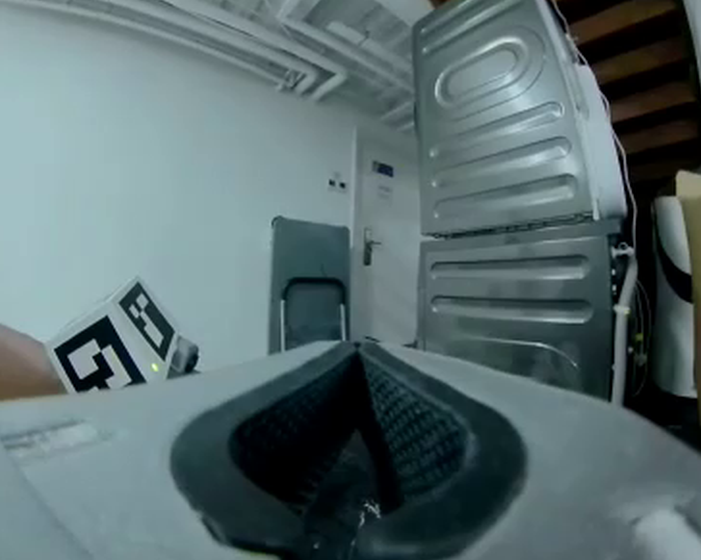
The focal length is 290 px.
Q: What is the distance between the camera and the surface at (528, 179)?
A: 590 mm
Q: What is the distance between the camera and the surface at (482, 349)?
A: 713 mm
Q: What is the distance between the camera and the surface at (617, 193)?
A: 483 mm
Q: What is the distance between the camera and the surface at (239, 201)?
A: 1921 mm
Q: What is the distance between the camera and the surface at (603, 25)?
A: 827 mm
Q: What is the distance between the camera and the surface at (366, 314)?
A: 2655 mm
